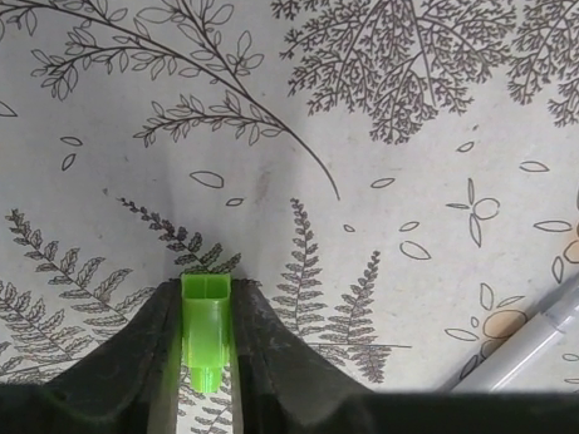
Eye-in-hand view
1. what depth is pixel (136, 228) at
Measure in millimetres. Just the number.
136
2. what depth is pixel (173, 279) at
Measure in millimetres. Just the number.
145
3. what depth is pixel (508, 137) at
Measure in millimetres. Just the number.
139
